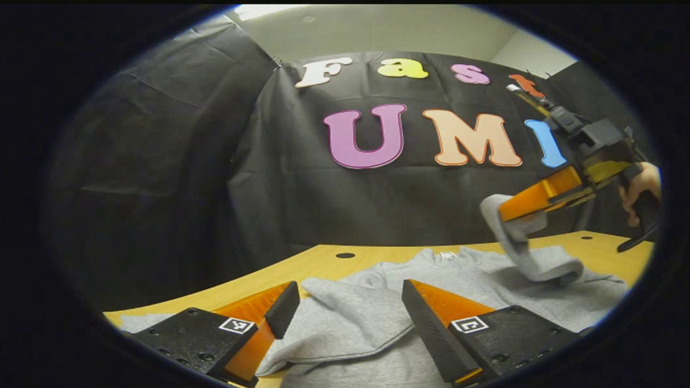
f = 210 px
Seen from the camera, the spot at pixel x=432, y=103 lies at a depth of 689 mm.
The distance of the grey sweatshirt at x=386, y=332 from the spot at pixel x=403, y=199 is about 587 mm.
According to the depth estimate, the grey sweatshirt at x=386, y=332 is 136 mm from the camera.
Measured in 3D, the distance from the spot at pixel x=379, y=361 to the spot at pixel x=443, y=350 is 91 mm.
